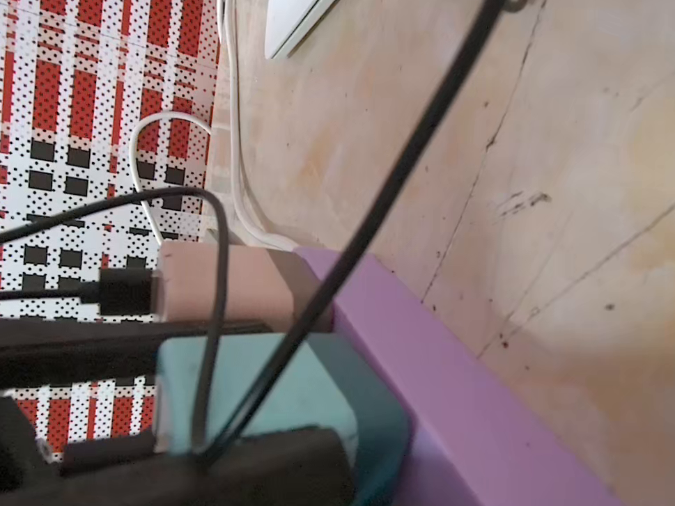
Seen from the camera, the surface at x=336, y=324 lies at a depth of 12.9 centimeters.
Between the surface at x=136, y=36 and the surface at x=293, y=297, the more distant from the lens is the surface at x=136, y=36.
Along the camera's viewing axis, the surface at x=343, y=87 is 19.2 centimeters out.
